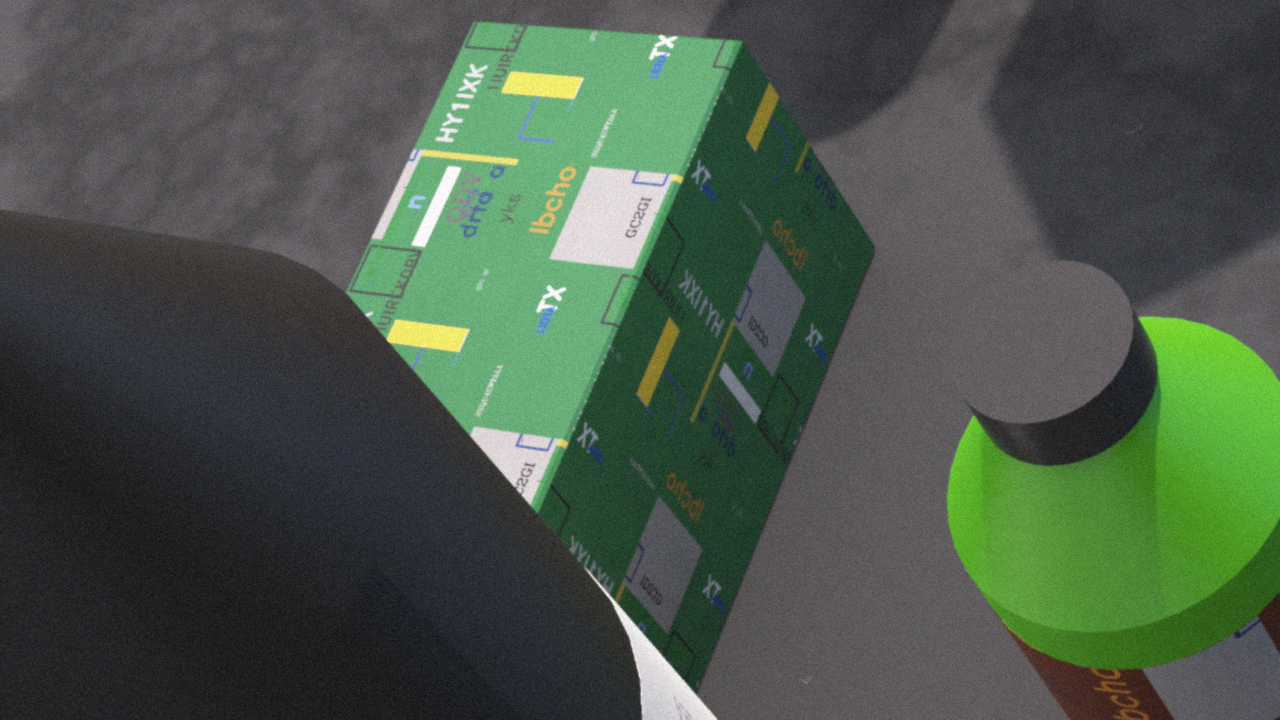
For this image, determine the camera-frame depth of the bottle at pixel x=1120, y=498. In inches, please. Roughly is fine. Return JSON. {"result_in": 22}
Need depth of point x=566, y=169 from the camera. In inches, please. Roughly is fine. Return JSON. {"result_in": 27}
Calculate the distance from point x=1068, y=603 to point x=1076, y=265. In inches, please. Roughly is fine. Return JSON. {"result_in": 2}
